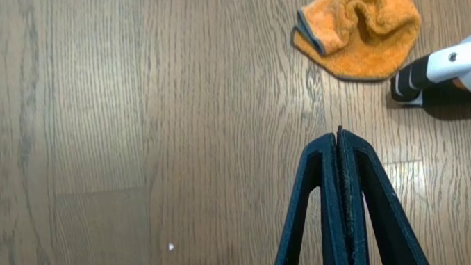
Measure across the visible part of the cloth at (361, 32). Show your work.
Physical span ~ 15.2 cm
Edge pixels: (314, 62), (413, 1)
Apparent span = sqrt((413 - 314)**2 + (62 - 1)**2) = 116 px
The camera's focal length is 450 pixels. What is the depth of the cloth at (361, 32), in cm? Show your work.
Depth = focal length * physical span / apparent span = 450 * 15.2 / 116 = 59.0 cm
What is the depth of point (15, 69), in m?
0.641
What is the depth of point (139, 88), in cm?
63.2
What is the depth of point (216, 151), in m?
0.616
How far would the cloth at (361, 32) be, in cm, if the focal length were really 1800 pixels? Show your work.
Depth = focal length * physical span / apparent span = 1800 * 15.2 / 116 = 235.9 cm
